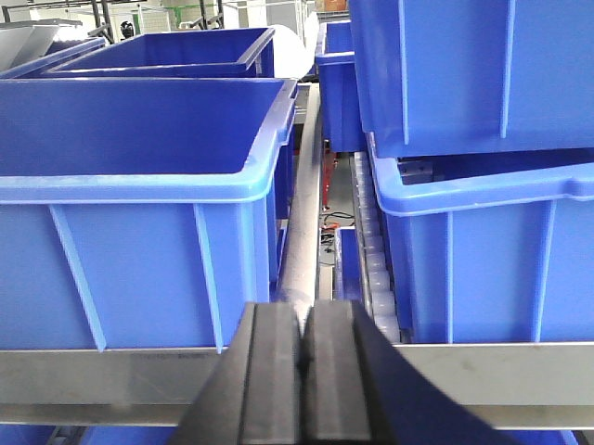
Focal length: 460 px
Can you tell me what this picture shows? It shows blue plastic bins on a rack with metal rails, with a dark gripper reaching in from the bottom edge.
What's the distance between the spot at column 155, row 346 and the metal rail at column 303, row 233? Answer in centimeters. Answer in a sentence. In the real scene, the spot at column 155, row 346 and the metal rail at column 303, row 233 are separated by 22.0 cm, point to point.
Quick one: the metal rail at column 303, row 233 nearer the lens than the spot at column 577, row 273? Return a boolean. false
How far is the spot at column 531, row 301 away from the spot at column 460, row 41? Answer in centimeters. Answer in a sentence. The spot at column 531, row 301 and the spot at column 460, row 41 are 20.0 cm apart.
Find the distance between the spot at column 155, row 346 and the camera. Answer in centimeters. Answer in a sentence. The spot at column 155, row 346 appears at a camera distance of 36.7 cm.
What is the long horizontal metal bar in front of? The horizontal metal bar runs in front of the blue bins, near their bases.
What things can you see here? Blue plastic bins, metal rails, dark gripper
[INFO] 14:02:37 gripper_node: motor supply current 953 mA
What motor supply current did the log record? 953 mA
